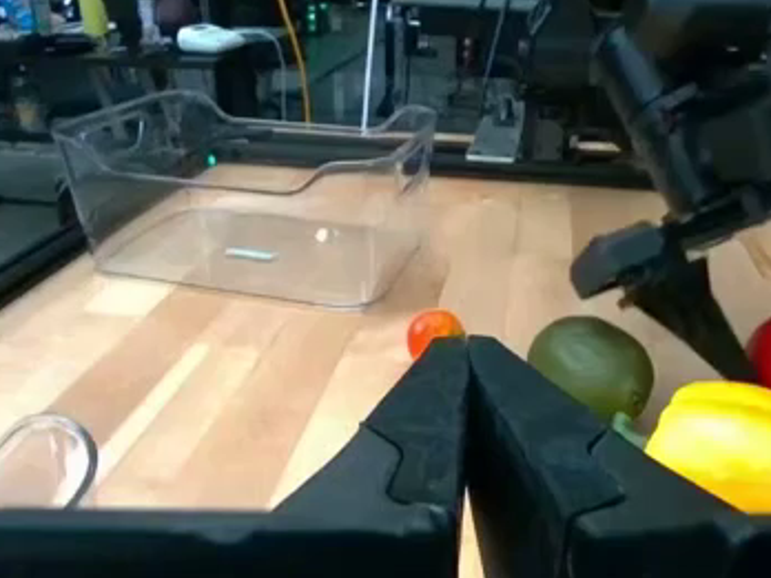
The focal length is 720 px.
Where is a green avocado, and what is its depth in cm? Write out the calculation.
Location: (588, 357)
Endpoints: (547, 325), (646, 400)
Size in pixels = √((646 - 547)² + (400 - 325)²) = 124 px
True size ≈ 6.4 cm
Depth = focal length · true size / size in pixels = 720 · 6.4 / 124 = 37.2 cm
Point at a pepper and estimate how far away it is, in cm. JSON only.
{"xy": [745, 439], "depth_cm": 26.1}
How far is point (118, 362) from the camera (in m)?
0.430
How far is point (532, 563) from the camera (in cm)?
7.4
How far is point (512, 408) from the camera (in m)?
0.081
